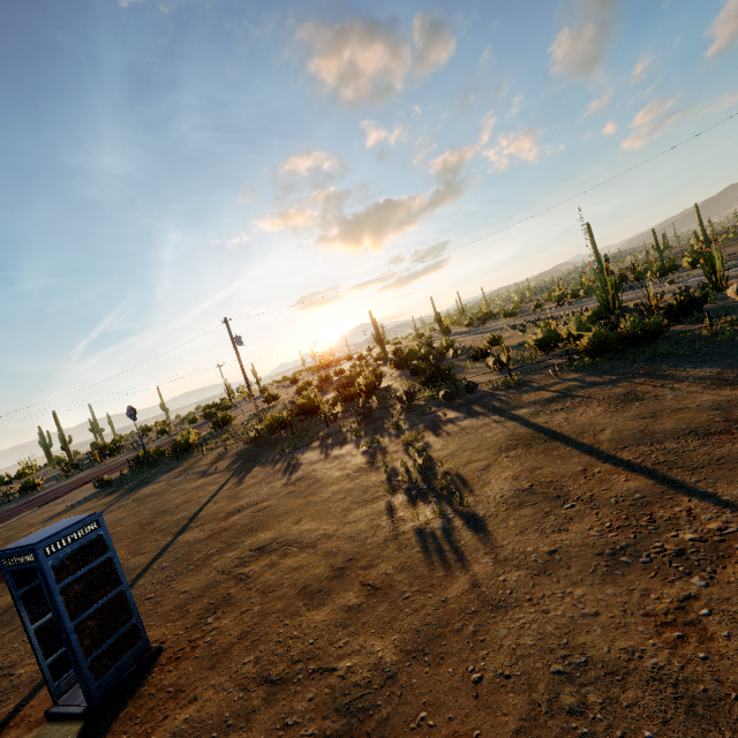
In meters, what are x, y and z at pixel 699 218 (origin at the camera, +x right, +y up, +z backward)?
(48.51, 22.10, -54.19)

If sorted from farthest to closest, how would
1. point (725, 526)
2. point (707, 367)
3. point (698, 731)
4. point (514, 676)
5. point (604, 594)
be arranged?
point (707, 367) → point (725, 526) → point (604, 594) → point (514, 676) → point (698, 731)

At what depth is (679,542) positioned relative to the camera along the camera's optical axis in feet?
16.9

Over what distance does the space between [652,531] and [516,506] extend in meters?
2.26

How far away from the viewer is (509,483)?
830 centimetres

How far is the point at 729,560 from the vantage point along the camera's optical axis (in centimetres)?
460

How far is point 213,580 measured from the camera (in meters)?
8.33

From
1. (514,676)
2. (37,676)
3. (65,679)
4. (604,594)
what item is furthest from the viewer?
(37,676)

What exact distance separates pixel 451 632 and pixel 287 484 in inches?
378

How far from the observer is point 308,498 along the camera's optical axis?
11570 millimetres

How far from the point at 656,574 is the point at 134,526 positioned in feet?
53.9

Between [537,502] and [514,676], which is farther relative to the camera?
[537,502]

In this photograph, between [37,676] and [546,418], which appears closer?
[37,676]

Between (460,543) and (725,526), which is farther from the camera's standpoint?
(460,543)

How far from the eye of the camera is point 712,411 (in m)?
8.79

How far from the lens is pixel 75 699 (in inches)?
225

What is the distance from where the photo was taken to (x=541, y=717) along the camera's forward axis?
11.8 feet

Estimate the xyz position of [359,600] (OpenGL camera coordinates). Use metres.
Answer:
(-0.16, -3.85, -6.14)

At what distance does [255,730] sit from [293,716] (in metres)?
0.47

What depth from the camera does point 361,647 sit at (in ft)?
16.9

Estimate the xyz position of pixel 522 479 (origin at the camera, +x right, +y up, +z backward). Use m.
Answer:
(3.48, -2.49, -8.35)

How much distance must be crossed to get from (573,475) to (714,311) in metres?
16.7

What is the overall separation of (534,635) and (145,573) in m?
9.81
